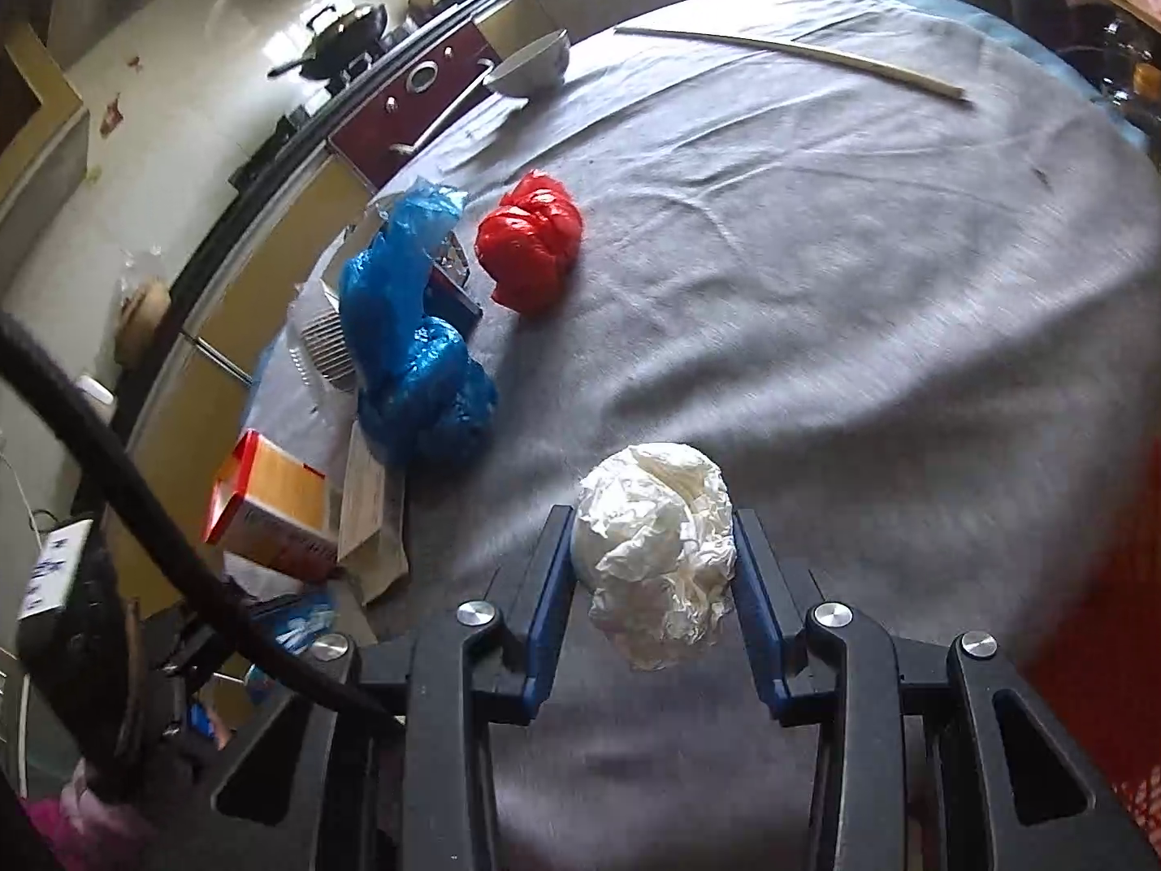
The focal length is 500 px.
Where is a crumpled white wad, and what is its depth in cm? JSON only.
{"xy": [656, 546], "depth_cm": 9.7}
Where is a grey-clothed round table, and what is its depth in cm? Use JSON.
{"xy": [843, 262], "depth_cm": 19.0}
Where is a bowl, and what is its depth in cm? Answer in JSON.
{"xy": [530, 62], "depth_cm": 45.9}
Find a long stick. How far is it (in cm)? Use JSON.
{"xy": [867, 67], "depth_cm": 26.1}
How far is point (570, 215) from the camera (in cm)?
25.7
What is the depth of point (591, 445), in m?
0.199
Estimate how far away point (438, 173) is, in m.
0.540
